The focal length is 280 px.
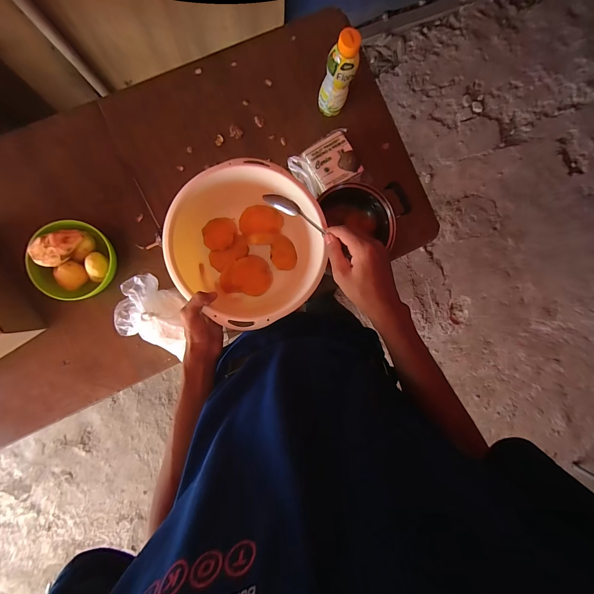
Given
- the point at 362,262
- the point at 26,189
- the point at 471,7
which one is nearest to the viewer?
the point at 362,262

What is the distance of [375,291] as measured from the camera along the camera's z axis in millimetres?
351

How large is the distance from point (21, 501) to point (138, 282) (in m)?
1.574

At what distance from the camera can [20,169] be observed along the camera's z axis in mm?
598

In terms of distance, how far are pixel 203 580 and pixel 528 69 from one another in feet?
7.532

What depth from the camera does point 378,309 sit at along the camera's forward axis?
353mm

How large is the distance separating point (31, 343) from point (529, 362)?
2.017m

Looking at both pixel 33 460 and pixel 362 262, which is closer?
pixel 362 262

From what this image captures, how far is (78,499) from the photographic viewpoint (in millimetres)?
1306

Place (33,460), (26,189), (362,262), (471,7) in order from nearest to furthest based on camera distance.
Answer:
(362,262) < (26,189) < (33,460) < (471,7)

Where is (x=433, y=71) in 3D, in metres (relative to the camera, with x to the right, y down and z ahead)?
(0.713, -1.176, 1.476)

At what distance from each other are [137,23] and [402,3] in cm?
129.4

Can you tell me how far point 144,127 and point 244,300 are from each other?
1.553ft

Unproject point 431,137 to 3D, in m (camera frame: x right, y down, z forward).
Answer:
(0.693, -0.824, 1.457)

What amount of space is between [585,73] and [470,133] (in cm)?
82.0

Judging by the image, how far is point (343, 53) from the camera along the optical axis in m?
0.512

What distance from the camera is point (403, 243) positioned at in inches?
28.13

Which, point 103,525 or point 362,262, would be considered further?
point 103,525

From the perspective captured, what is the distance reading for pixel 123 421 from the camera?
132.7 cm

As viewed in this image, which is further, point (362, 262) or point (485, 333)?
point (485, 333)

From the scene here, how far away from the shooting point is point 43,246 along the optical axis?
1.692 ft

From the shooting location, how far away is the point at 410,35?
4.843 feet

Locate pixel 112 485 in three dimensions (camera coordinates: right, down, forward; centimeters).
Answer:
(-86.7, 88.6, 132.6)
